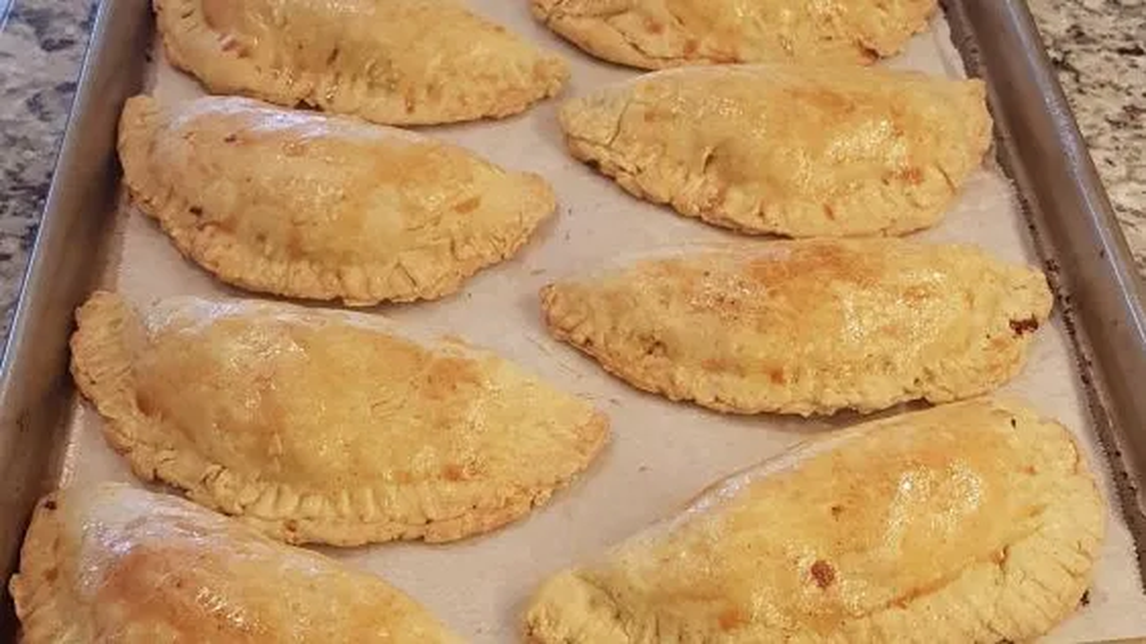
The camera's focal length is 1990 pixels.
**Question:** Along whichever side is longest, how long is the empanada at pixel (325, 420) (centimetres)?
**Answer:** It's 16.5 cm long.

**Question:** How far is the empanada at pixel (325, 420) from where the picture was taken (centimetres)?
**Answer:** 62.1 cm or so.

